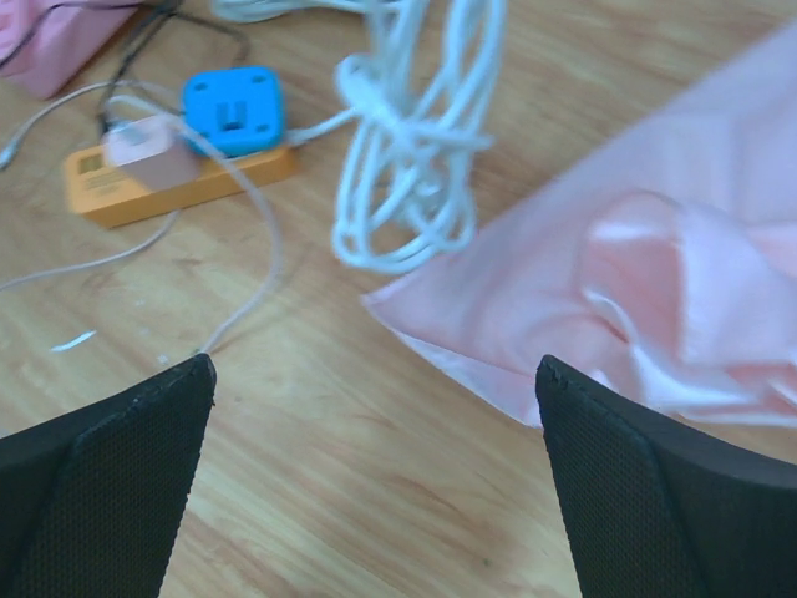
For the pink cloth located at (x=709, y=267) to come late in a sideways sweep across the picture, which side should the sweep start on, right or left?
left

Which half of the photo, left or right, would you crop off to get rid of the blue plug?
left

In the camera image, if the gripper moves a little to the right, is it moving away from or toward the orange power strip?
away from

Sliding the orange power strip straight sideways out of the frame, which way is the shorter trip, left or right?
left

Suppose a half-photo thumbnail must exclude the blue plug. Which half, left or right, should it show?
right

